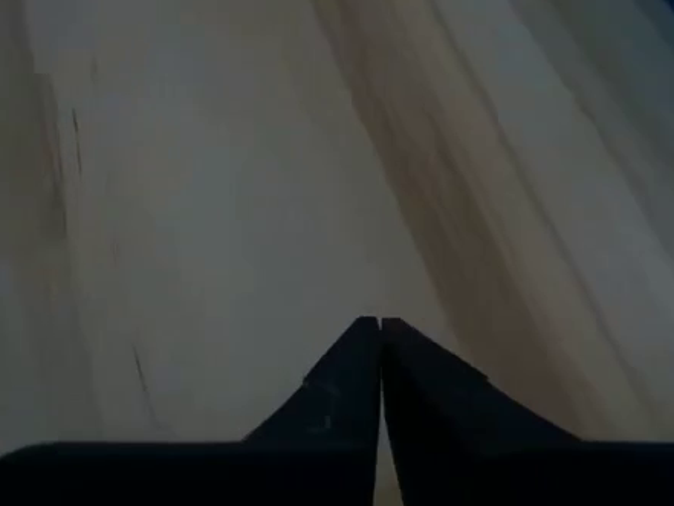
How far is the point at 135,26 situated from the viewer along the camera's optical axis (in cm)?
19.7

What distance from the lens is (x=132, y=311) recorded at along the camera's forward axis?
0.510 ft

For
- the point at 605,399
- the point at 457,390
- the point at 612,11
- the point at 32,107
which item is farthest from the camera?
the point at 612,11

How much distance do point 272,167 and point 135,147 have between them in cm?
5.0

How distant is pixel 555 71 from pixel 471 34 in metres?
0.038

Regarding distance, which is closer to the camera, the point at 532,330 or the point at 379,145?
the point at 532,330

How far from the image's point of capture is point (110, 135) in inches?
7.00

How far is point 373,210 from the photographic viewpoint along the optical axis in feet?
0.573

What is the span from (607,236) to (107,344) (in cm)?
17.3

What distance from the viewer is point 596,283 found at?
171mm

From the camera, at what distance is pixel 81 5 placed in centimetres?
19.9

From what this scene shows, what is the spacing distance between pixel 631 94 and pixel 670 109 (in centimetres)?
1.6

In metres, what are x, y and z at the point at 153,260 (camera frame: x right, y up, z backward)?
(-0.060, -0.003, -0.162)

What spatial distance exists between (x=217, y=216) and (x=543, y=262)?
0.114 metres

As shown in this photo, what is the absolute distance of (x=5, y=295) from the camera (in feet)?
0.507

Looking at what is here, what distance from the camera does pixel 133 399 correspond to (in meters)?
0.146

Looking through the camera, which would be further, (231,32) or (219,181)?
(231,32)

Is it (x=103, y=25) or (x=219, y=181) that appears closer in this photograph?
(x=219, y=181)

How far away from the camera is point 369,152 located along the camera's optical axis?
183 millimetres

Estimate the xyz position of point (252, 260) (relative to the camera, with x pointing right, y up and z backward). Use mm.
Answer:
(-28, -3, -165)

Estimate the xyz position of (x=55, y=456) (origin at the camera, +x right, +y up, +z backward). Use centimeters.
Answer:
(-1.9, -1.4, -3.4)

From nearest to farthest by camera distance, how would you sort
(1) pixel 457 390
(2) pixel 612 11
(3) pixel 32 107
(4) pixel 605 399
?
1. (1) pixel 457 390
2. (4) pixel 605 399
3. (3) pixel 32 107
4. (2) pixel 612 11
